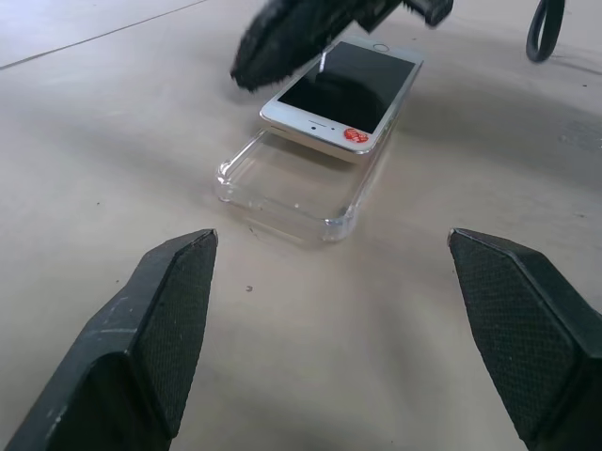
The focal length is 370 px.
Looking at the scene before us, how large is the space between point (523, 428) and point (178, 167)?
5.70 inches

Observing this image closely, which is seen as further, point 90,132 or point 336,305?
point 90,132

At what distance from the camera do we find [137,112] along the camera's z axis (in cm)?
18.0

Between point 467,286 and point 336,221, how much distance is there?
0.057m

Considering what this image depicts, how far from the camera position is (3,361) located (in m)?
0.097

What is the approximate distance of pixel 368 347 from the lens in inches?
4.38

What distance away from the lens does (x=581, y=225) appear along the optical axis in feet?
0.521

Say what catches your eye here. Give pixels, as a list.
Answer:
- thin clear plastic phone case (281,188)

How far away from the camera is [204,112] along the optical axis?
0.616 ft

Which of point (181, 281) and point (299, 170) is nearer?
point (181, 281)

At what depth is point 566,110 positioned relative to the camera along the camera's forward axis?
9.13 inches

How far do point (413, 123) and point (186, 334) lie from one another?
175 millimetres

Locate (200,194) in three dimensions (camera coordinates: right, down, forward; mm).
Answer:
(-40, -13, 150)

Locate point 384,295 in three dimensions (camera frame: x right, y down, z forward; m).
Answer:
(0.028, 0.023, 0.124)

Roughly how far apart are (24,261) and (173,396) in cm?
8.4

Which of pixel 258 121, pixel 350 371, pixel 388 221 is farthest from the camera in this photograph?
pixel 258 121

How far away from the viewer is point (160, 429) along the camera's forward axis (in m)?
0.066

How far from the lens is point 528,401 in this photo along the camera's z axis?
2.65 inches
